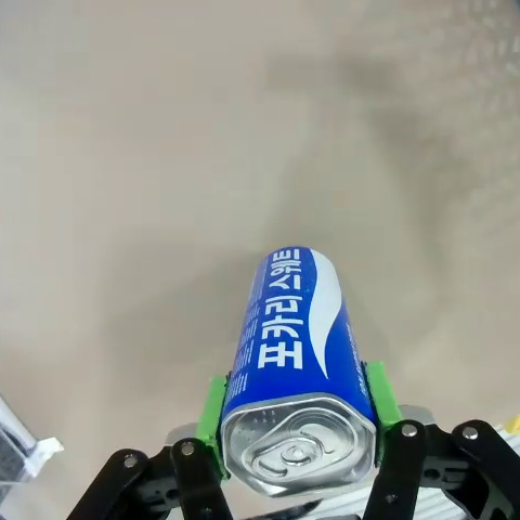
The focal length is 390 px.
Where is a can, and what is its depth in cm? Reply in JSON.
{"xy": [298, 430], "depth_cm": 10.3}
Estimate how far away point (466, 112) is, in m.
0.217
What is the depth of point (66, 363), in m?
0.291
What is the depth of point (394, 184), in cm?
23.5
